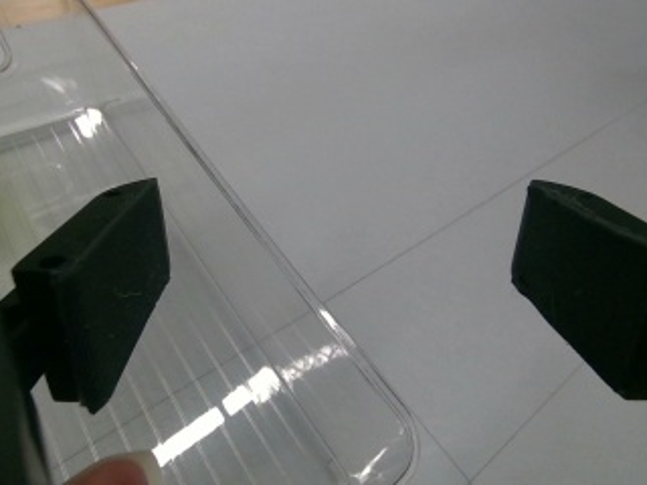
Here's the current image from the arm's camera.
Depth-wise, point (213, 33) or point (500, 199): which comes first? Reply in plain English. Answer: It looks like point (500, 199) is nearer.
Is it point (536, 419) or point (419, 249) that's closer to the camera? Reply in plain English. Answer: Point (536, 419) sits closer.
What's the straight distance from point (419, 249) over to point (170, 174)? Reply in plain English. Answer: Just about 138 millimeters.
Report the depth value at point (170, 174). Reply in plain English. Answer: I'd say 234 millimeters.
